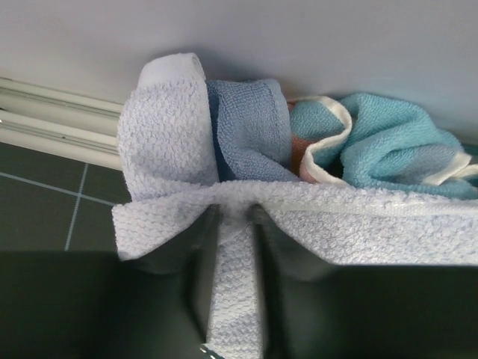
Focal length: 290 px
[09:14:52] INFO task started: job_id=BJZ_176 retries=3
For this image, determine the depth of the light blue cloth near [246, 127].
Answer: 0.148m
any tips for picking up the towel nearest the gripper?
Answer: pinch a good fold of the fabric near its edge and lift slowly so it doesn't slip or drag the other cloths along.
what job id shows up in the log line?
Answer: the job id is BJZ_176.
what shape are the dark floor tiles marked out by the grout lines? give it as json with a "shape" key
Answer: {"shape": "rectangular"}
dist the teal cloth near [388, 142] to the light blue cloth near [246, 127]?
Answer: 0.067m
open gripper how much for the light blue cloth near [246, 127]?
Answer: 0.040m
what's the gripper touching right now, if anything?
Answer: it looks to be at the edge of the white towel in front.
